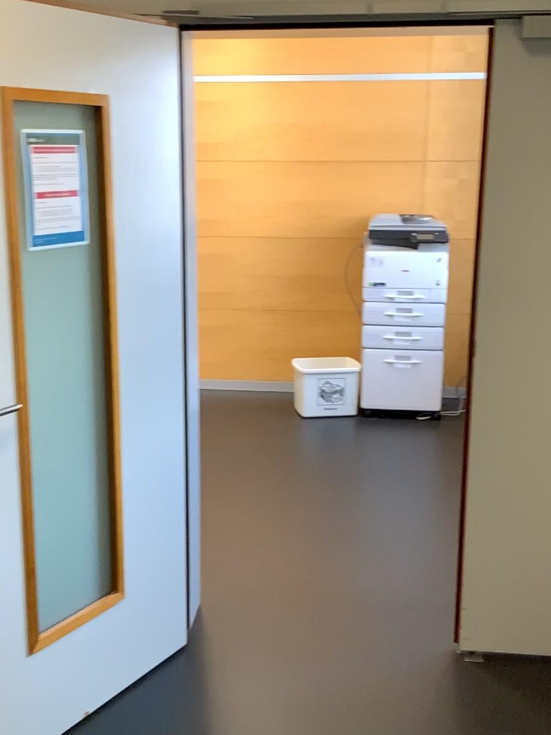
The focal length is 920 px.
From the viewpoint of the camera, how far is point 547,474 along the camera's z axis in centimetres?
296

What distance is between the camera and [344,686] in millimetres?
2907

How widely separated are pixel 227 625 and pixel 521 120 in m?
1.94

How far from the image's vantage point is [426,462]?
197 inches

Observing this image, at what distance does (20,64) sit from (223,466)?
299cm

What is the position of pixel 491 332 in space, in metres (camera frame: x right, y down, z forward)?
(0.67, -0.11, 2.88)

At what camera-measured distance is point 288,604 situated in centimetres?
343

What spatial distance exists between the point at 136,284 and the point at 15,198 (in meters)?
0.56

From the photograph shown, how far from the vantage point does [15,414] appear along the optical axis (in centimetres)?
231

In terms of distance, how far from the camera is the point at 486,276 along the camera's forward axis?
284 cm

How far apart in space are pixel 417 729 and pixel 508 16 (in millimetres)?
2066

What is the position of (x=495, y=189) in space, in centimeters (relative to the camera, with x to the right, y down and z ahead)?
(66, -53, 277)

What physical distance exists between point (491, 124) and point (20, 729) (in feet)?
7.15

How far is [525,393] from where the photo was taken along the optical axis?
9.54 ft

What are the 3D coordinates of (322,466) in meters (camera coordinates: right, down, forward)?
(0.25, 0.53, 4.94)

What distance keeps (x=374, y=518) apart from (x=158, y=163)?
2.16 meters

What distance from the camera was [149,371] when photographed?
2804 mm

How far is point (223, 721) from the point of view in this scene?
8.92ft
